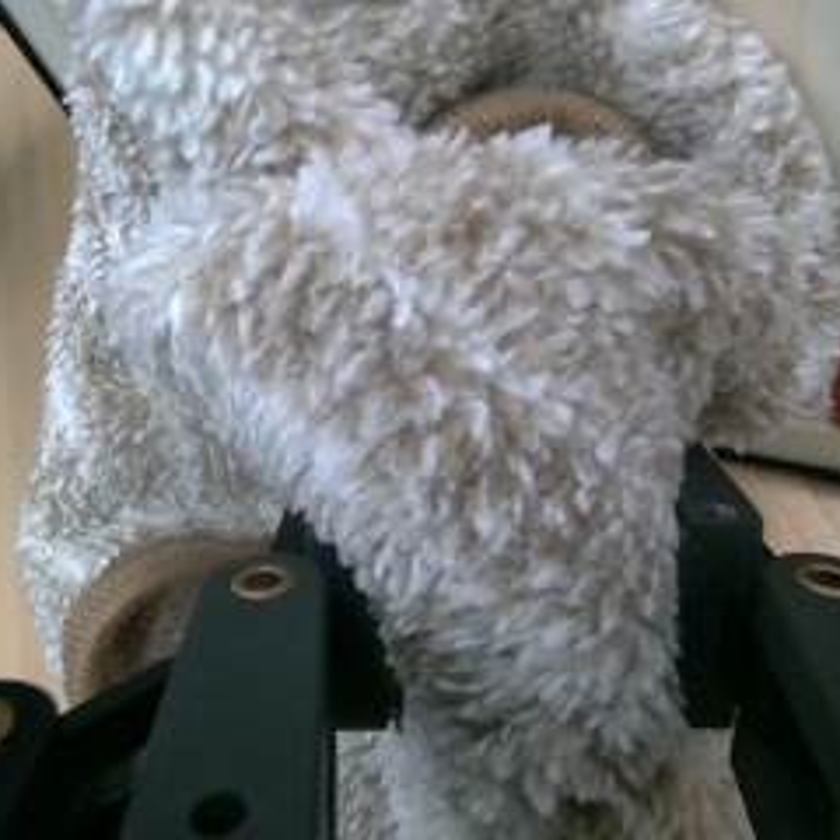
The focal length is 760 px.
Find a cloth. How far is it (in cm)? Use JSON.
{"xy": [453, 351], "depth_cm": 7.4}
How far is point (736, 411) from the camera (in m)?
0.093
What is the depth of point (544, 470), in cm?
7.3
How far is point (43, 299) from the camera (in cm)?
27.3
